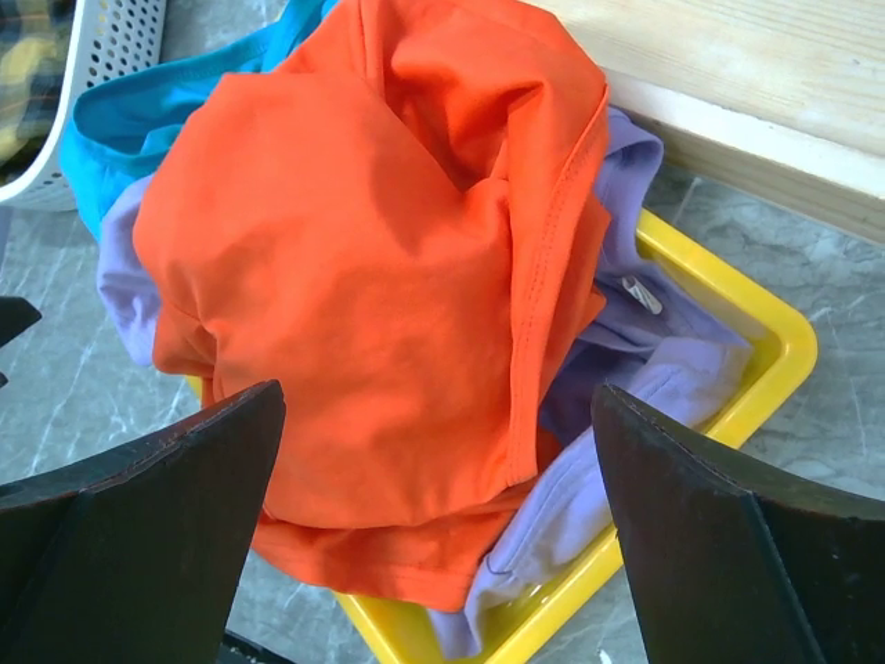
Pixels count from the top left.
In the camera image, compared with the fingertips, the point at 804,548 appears lower.
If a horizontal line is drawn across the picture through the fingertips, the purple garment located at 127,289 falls above it.
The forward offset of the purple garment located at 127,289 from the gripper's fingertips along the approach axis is 16.3 centimeters.
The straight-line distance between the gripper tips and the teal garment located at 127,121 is 32.0 centimeters.
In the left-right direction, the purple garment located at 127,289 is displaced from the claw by 20.9 centimeters to the left.
